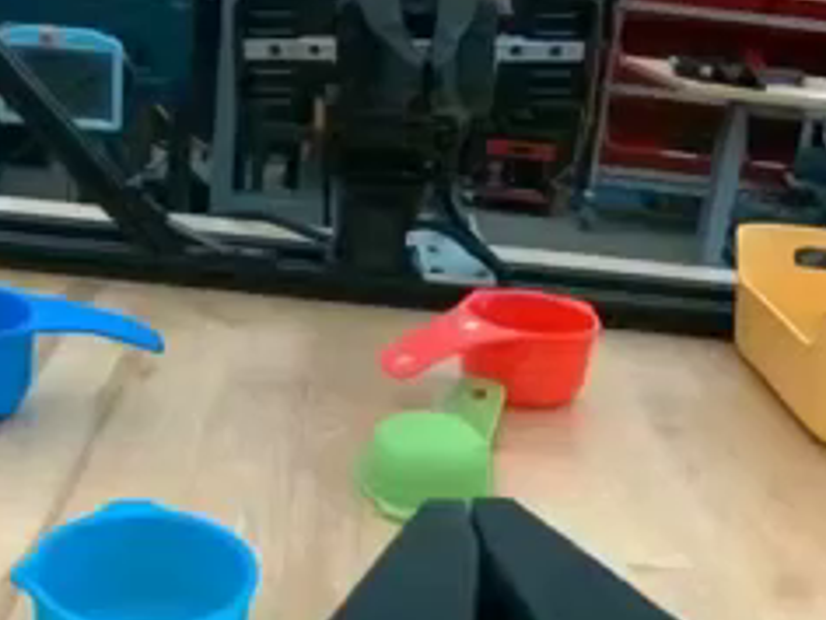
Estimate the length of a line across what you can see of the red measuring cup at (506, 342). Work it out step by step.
True span ≈ 8.9 cm
Endpoints: (429, 324), (589, 362)
Apparent span = √((589 - 429)² + (362 - 324)²) = 164 px
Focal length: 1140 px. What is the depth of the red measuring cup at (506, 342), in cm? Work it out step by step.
Distance = focal length × true span / apparent span = 1140 × 8.9 / 164 = 61.9 cm
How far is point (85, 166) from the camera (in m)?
0.722
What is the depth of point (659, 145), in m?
4.213
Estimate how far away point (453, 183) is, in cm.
76.9
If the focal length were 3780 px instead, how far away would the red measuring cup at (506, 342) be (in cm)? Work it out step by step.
Distance = focal length × true span / apparent span = 3780 × 8.9 / 164 = 205.1 cm
